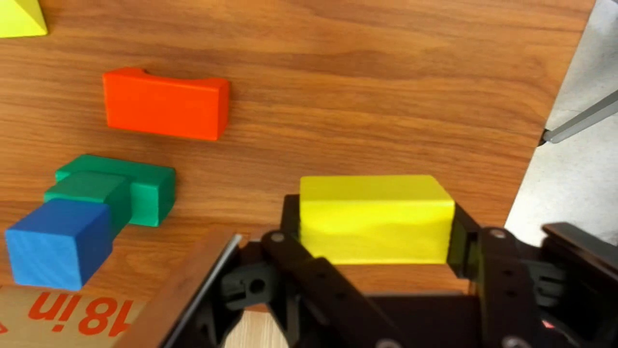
(1) is the blue cube @ (x=53, y=246) further away than 0.08 metres from cam
Solution: Yes.
(2) What's the 3D distance the blue cube @ (x=53, y=246) to the spot at (x=145, y=195)? Answer in m. Just the number.
Solution: 0.058
(3) Camera-to-spot at (x=262, y=214) range? Answer in m. Just the number.
Solution: 0.247
